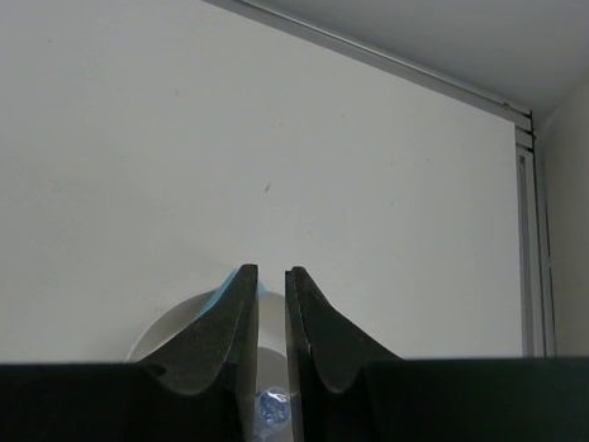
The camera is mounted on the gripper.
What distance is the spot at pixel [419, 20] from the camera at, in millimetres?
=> 606 millimetres
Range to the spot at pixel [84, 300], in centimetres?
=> 37.6 centimetres
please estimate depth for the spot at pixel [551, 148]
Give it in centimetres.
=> 64.8 centimetres
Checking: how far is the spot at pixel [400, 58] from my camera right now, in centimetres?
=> 63.5 centimetres
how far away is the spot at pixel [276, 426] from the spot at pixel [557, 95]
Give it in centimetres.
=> 61.2 centimetres
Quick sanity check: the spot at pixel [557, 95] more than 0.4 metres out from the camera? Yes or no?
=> Yes
